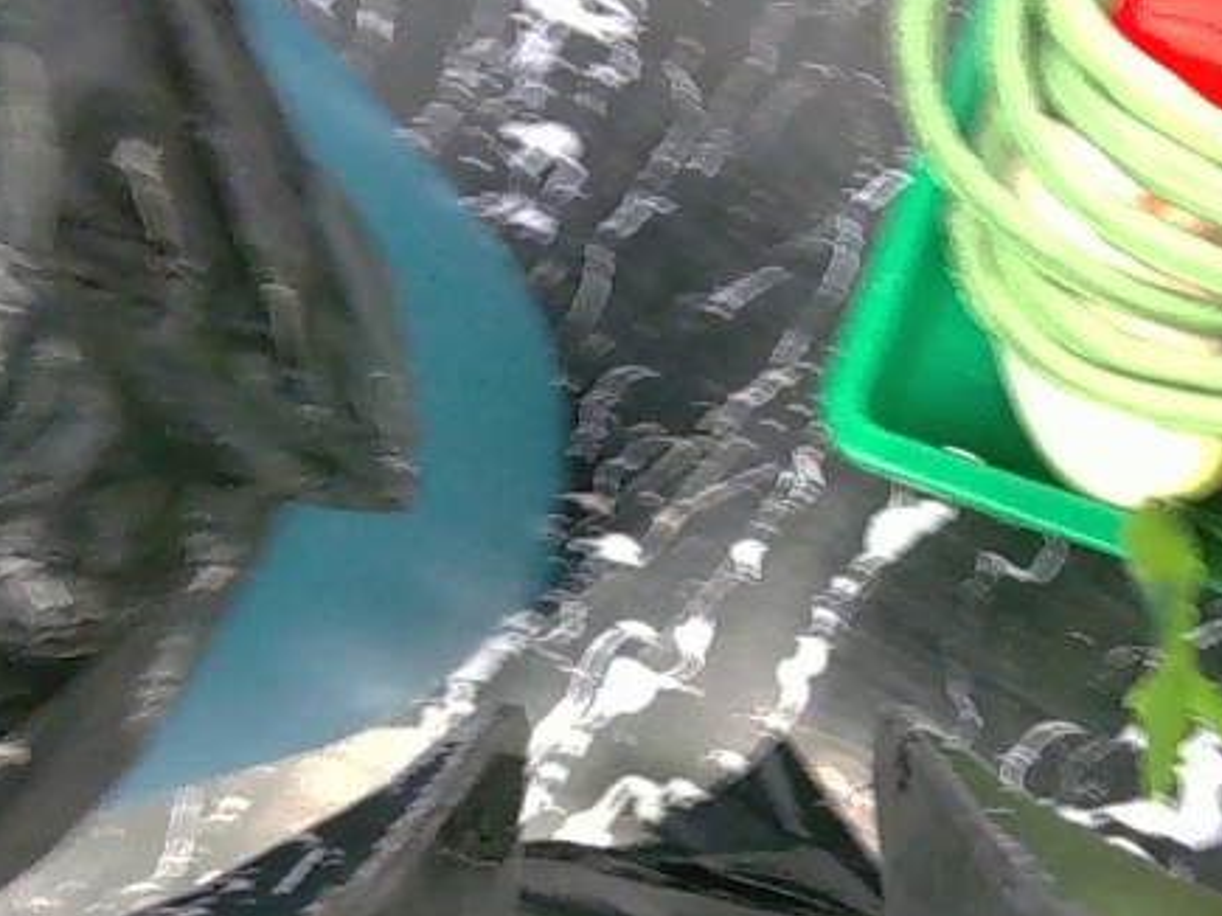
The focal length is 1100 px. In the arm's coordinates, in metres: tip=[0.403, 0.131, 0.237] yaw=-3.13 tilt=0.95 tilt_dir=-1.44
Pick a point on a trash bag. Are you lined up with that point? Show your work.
Trash bag: at (102, 335)
Going straight down, the gripper lands at: (824, 698)
Gap right in the image ~ -0.066 m
Gap up in the image ~ 0.050 m
Image right, in the arm's axes = (cos(yaw), sin(yaw)) = (cos(-3.13), sin(-3.13)) = (-1.000, -0.012)
Image up, in the arm's axes = (-sin(yaw), cos(yaw)) = (0.012, -1.000)
Move = gap right * image right + gap up * image up = -0.066 * (-1.000, -0.012) + 0.050 * (0.012, -1.000) = (0.067, -0.049) m
Goal = tip + move = (0.403, 0.131) + (0.067, -0.049) = (0.470, 0.082) m
Length of the move = sqrt(0.067**2 + (-0.049)**2) = 0.083 m
Lined up (within 0.02 m)? 0.083 >= 0.02, so no
